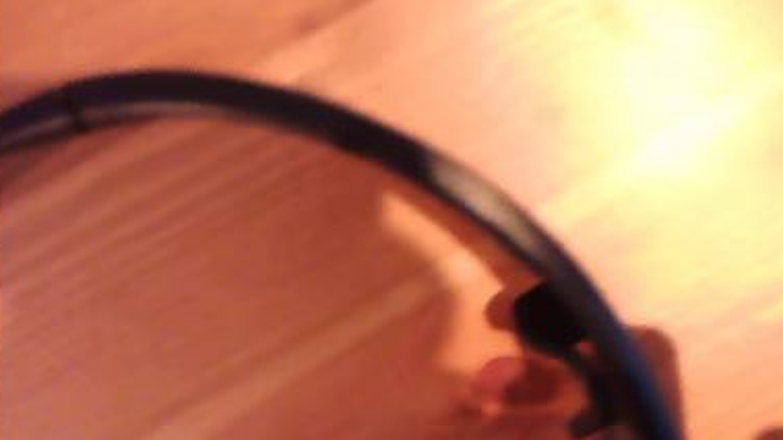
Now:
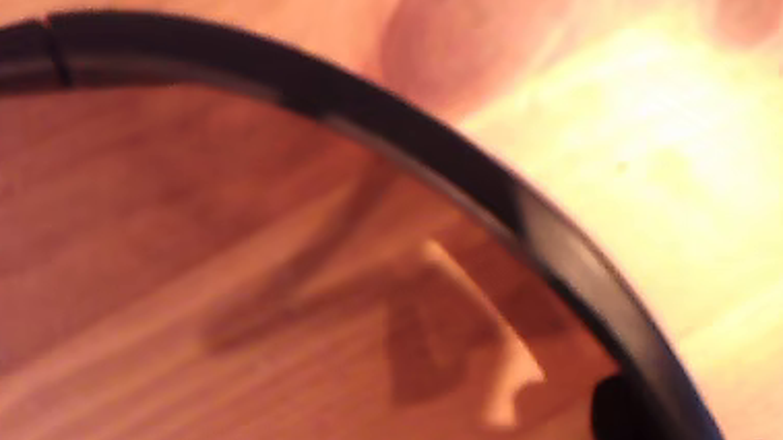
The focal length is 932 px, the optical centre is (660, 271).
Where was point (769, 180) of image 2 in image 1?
[691, 23]
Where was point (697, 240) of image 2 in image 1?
[632, 73]
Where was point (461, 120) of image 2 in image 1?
out of view
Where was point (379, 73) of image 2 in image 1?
out of view
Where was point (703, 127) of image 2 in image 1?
out of view
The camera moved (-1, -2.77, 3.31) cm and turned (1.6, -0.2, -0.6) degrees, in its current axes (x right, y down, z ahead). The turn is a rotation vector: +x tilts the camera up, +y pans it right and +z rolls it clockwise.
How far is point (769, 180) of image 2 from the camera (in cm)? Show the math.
Same point in image 1: (691, 23)
Lens distortion: small
Corrected for the turn = (691, 23) rotated by (-1.6, 0.2, 0.6) degrees = (696, 51)
Disparity in y = 51 - 180 = -129 px
Pixels from centre = 51 - 271 = -220 px
Depth = (focal length * move down - pixels from centre * move ahead) / disparity = (932 * (-2.77) - (-220) * 3.31) / (-129) = (-2581.64 - (-728.2)) / (-129) = -1853.44 / (-129) = 14.4 cm
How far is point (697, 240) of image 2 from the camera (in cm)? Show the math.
Same point in image 1: (632, 73)
Lens distortion: small
Corrected for the turn = (632, 73) rotated by (-1.6, 0.2, 0.6) degrees = (637, 100)
Disparity in y = 100 - 240 = -140 px
Pixels from centre = 100 - 271 = -171 px
Depth = (focal length * move down - pixels from centre * move ahead) / disparity = (932 * (-2.77) - (-171) * 3.31) / (-140) = (-2581.64 - (-566.01)) / (-140) = -2015.63 / (-140) = 14.4 cm
